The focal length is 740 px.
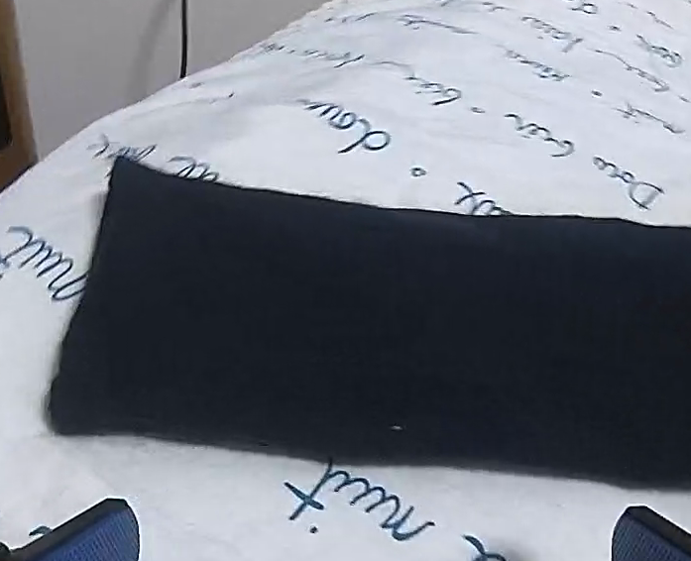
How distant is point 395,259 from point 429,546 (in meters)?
0.10

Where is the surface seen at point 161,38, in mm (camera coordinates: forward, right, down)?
(849, -225, -296)

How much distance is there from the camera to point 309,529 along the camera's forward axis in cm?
17.3

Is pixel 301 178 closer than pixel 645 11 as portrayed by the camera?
Yes

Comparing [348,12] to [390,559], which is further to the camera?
[348,12]

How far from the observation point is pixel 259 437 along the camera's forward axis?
0.18 meters

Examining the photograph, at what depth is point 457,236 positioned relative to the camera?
0.26 meters

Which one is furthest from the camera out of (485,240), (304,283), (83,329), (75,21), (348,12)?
(75,21)

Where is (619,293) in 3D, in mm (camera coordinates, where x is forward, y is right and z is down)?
(246, 95, 4)

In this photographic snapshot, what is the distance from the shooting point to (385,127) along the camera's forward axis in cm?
30.8

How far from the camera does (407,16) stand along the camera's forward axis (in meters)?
0.41

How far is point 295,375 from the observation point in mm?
195

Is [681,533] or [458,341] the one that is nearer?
[681,533]

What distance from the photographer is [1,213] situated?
0.25m

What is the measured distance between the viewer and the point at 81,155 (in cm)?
28.3

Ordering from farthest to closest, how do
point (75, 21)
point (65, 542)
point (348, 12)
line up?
point (75, 21)
point (348, 12)
point (65, 542)

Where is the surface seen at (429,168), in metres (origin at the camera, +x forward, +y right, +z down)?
(0.294, 0.034, -0.045)

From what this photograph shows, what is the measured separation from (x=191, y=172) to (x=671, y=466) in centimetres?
19.3

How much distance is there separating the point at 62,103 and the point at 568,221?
2.525ft

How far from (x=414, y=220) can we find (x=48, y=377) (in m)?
0.13

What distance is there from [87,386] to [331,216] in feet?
0.32

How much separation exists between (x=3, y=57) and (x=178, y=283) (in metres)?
0.51

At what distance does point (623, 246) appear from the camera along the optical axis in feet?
0.88
